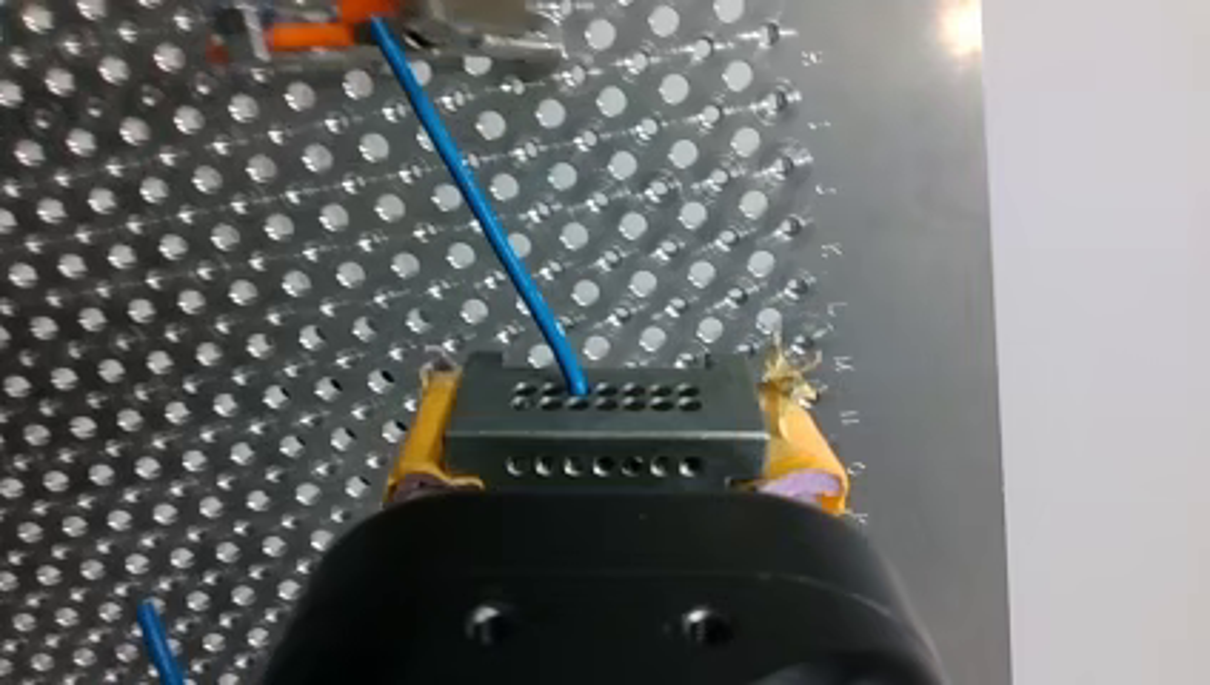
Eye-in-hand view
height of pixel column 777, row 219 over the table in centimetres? 0.0 centimetres
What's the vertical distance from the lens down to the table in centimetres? 28.2 centimetres
